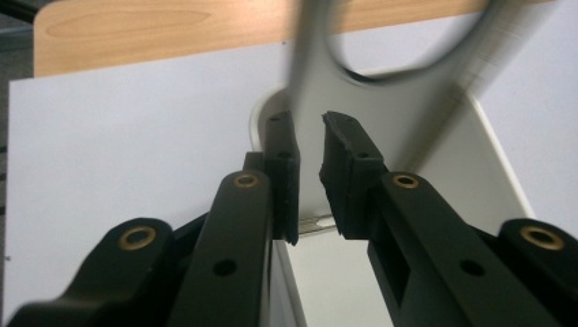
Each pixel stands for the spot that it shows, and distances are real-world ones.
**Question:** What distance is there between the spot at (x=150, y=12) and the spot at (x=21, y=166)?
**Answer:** The actual distance between the spot at (x=150, y=12) and the spot at (x=21, y=166) is close to 0.166 meters.

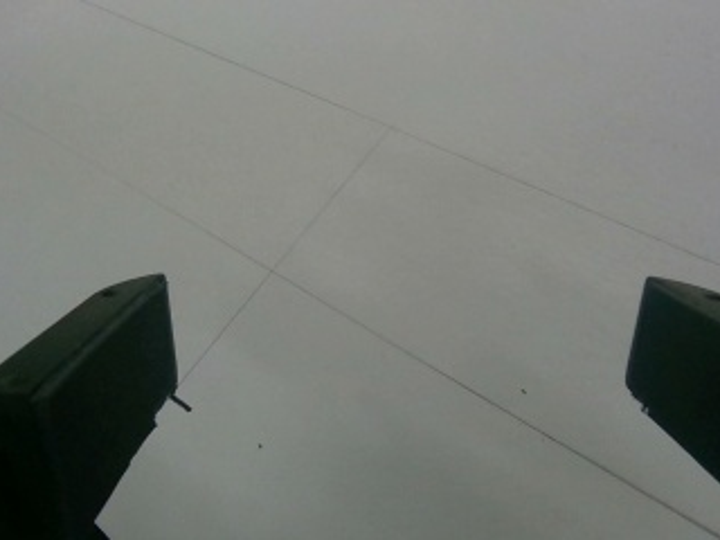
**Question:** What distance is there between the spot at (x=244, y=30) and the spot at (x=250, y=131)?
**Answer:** The actual distance between the spot at (x=244, y=30) and the spot at (x=250, y=131) is close to 0.083 meters.

